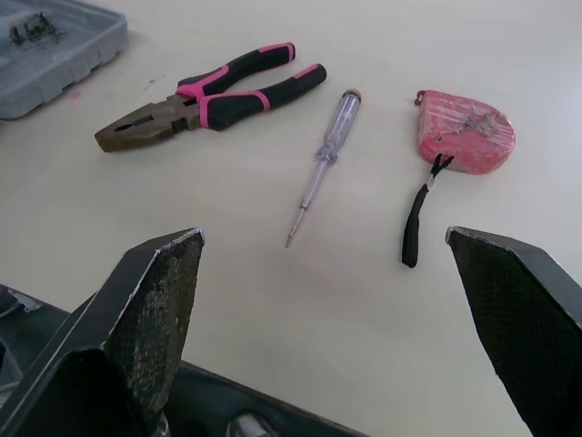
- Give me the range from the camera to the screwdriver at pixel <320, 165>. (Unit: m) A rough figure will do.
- 0.21 m
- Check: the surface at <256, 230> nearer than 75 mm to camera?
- no
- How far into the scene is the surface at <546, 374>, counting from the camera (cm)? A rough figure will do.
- 6 cm
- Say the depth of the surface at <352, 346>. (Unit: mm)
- 145 mm
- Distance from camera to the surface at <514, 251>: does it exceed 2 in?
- yes
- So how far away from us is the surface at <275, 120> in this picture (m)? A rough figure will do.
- 0.23 m
